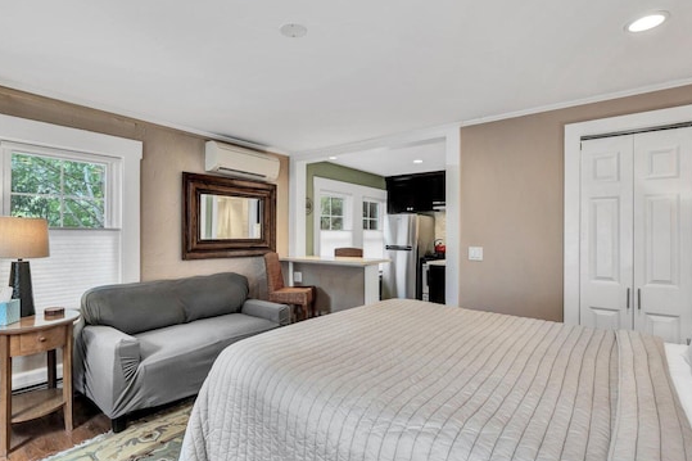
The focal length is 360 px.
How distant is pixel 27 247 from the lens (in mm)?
2217

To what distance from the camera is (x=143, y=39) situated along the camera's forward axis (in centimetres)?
197

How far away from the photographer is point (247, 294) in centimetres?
374

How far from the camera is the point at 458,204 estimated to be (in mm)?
3428

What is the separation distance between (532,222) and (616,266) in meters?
0.66

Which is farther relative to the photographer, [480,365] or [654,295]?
[654,295]

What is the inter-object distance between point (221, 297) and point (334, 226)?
8.75ft

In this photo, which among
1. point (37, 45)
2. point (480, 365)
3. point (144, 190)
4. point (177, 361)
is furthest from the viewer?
point (144, 190)

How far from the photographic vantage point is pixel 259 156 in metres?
4.15

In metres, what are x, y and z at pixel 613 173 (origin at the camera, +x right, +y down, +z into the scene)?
(1.99, -0.42, 2.76)

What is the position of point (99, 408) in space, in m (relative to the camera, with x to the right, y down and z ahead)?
(-1.72, 1.25, 2.48)

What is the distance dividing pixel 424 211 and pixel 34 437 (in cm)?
554

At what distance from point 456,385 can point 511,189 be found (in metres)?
2.38

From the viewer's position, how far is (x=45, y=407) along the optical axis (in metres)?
2.19

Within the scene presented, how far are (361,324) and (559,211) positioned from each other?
2.01 metres

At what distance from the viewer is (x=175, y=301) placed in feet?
10.2

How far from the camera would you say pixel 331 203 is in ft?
19.1

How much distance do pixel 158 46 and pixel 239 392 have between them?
190 cm

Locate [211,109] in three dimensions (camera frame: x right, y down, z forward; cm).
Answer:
(-115, -102, 310)

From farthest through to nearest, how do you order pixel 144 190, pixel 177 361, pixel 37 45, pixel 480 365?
pixel 144 190 > pixel 177 361 > pixel 37 45 > pixel 480 365

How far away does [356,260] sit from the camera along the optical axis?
13.1ft

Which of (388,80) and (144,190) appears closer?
(388,80)
